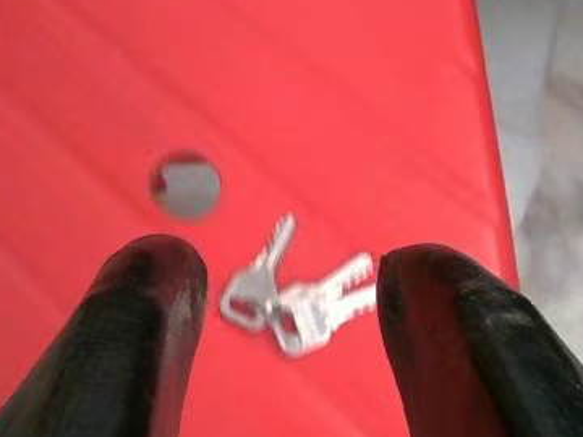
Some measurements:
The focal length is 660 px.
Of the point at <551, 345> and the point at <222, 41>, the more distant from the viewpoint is the point at <222, 41>.
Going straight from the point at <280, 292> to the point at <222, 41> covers 12.1 centimetres.
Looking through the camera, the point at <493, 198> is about 27.1 centimetres away.
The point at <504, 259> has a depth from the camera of 26.4 centimetres.
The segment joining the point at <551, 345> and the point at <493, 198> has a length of 21.4 centimetres.
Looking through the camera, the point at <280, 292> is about 25.7 centimetres away.
